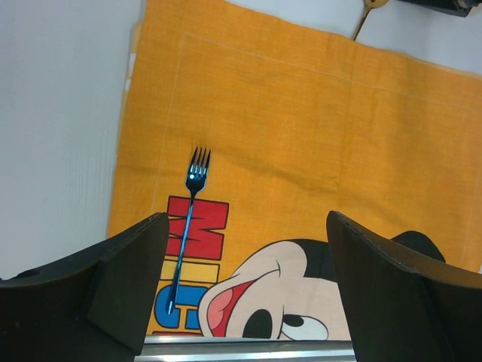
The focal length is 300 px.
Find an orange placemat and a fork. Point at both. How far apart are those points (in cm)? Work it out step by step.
Orange placemat: at (318, 122), depth ≈ 38.2 cm
Fork: at (196, 177), depth ≈ 35.8 cm
Difference across the image ≈ 17.0 cm
Depth difference = 38.2 − 35.8 = 2.4 cm
Distance = √(difference across the image² + depth difference²) = √(17.0² + 2.4²) = 17.2 cm
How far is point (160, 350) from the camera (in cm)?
37.6
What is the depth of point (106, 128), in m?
0.333
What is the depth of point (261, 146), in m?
0.371
